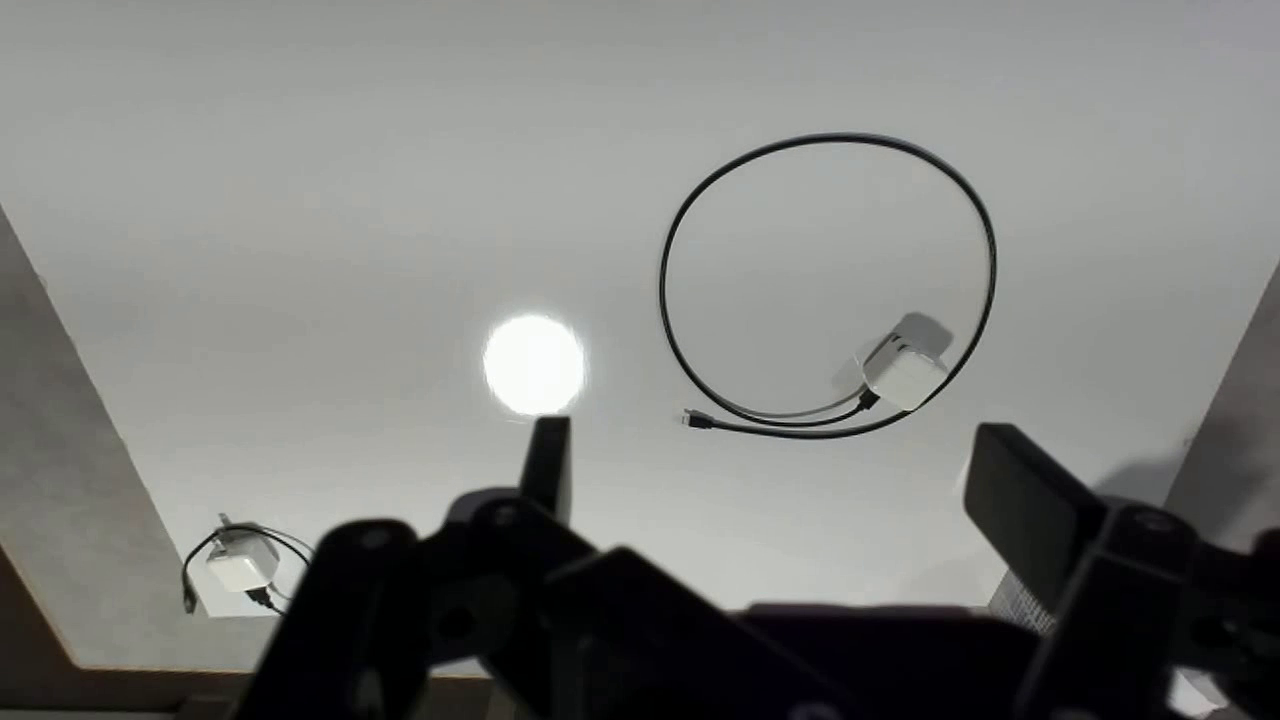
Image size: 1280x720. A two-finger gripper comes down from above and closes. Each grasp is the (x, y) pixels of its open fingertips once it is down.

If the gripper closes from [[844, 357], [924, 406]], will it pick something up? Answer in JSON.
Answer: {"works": true}

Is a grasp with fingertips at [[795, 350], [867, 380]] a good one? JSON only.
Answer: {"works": false, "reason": "finger_hits_object"}

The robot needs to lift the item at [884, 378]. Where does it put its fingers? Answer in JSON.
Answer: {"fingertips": [[849, 393], [957, 338]]}

